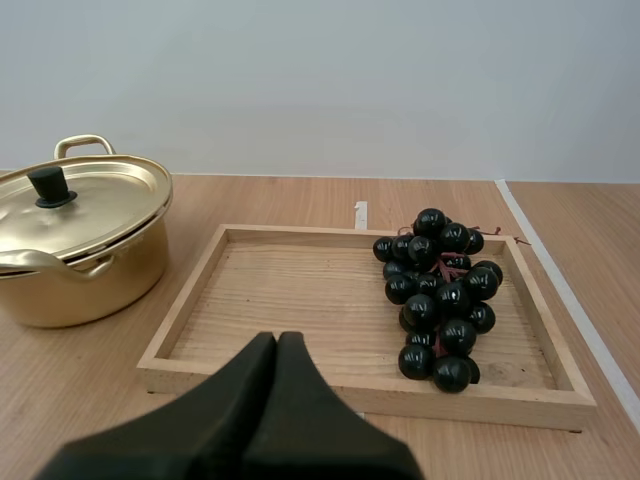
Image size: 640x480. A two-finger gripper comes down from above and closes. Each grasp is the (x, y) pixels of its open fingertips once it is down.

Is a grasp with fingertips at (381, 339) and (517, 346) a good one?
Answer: Yes

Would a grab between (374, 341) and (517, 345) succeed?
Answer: Yes

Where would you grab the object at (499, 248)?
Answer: [[398, 330], [506, 289]]

